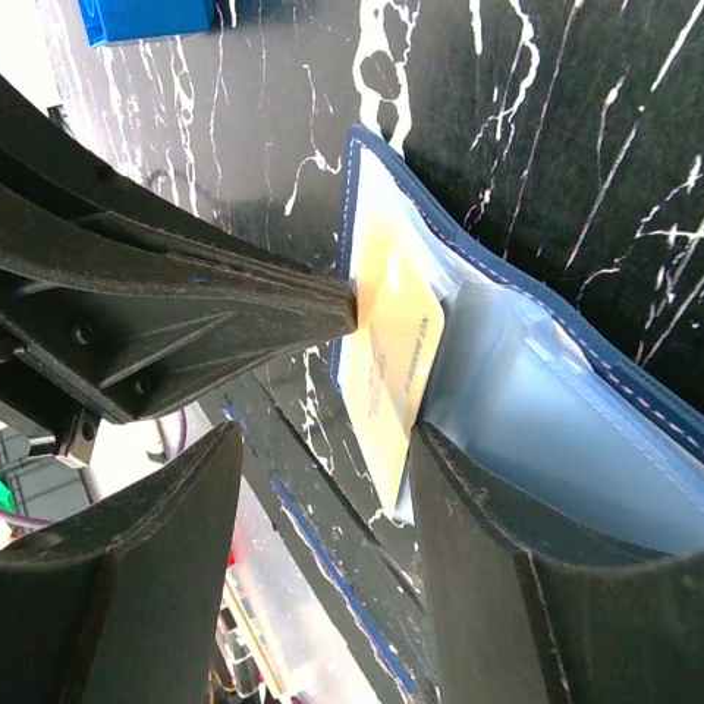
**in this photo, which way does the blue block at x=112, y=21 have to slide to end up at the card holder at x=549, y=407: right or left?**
right

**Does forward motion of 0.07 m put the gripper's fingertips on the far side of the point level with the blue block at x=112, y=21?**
Nope

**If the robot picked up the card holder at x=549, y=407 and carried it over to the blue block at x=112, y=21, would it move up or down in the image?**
up

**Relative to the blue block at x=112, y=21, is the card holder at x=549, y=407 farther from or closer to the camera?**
closer

